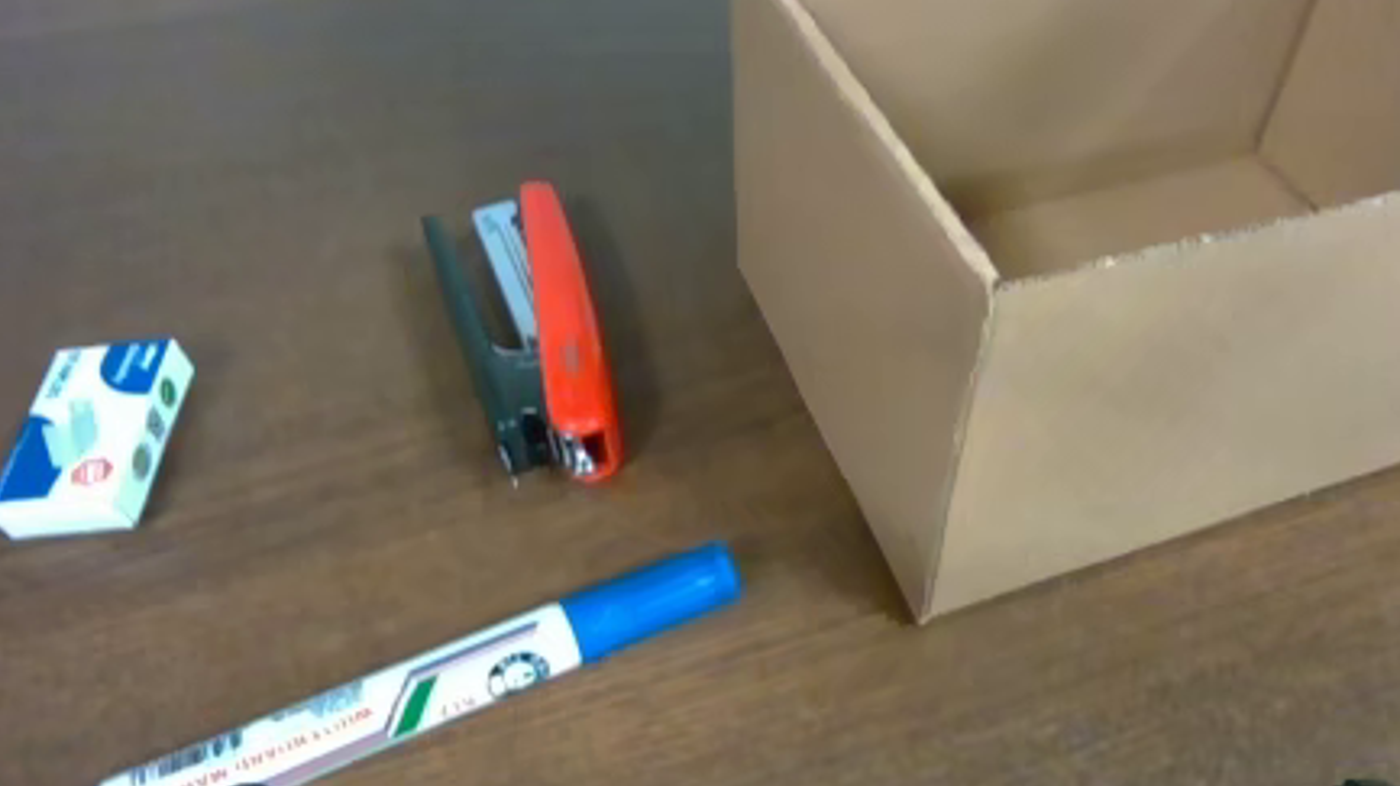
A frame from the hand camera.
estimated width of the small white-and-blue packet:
3.5cm
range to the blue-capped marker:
21.3cm
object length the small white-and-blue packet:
5.4cm
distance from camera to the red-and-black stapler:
27.0cm
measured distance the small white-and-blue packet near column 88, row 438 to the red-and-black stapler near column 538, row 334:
10.9cm
